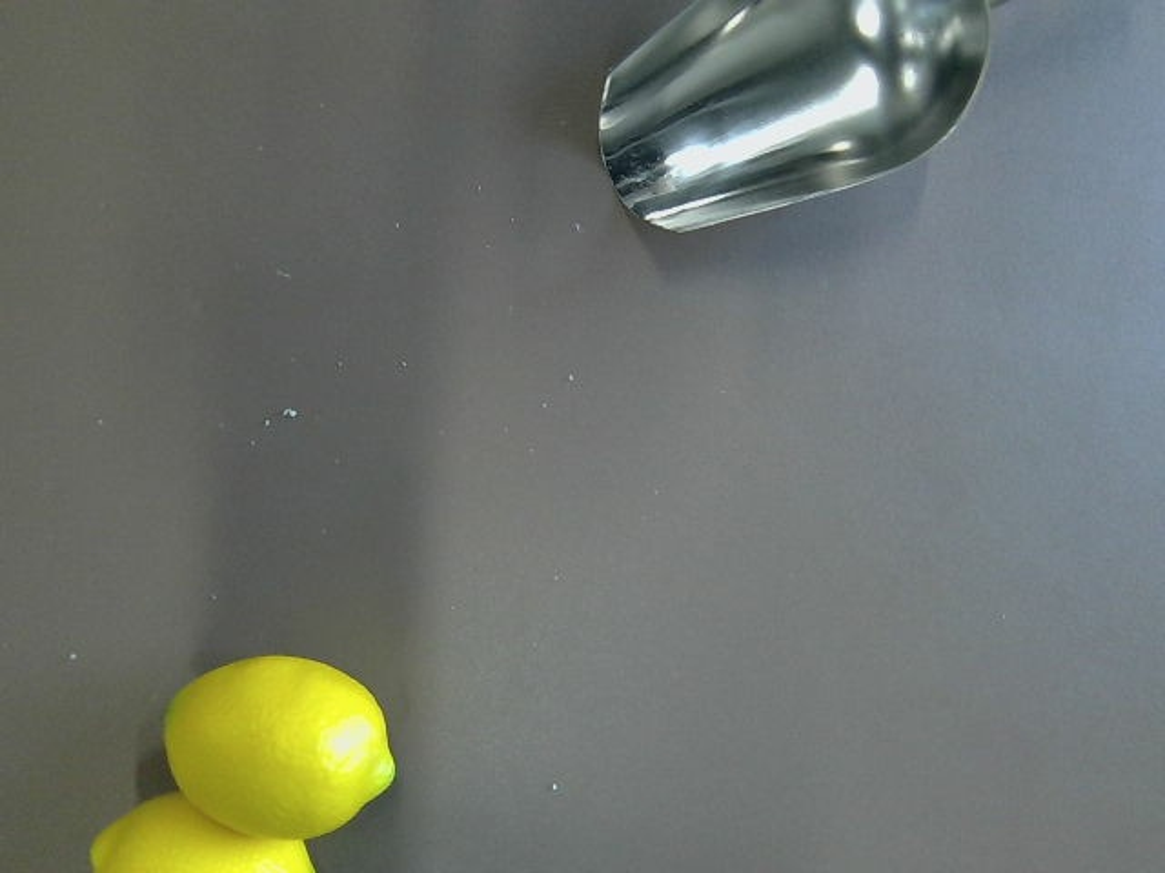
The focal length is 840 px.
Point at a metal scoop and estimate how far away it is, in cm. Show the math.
Position in the image: (758, 104)
Endpoints: (601, 115), (960, 115)
Apparent size = 960 - 601 = 359 px
Physical size ~ 13.8 cm
Depth = focal length * physical size / apparent size = 840 * 13.8 / 359 = 32.3 cm
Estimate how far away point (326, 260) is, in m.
0.350
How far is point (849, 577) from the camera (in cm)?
36.7
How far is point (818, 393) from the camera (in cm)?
36.0
